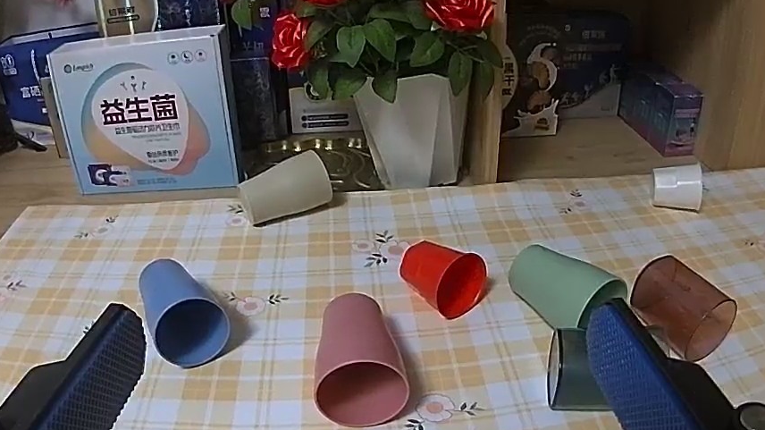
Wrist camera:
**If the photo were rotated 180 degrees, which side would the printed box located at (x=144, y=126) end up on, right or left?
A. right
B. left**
A

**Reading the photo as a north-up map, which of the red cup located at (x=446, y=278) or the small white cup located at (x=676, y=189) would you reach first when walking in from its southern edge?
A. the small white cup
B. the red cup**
B

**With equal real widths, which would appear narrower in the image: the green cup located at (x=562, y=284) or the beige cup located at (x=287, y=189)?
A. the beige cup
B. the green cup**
A

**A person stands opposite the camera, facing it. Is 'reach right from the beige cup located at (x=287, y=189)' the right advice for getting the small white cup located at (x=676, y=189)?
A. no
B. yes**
A

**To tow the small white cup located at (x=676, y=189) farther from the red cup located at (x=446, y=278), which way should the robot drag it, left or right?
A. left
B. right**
B

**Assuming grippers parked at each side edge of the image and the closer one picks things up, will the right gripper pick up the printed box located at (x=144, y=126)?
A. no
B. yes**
A

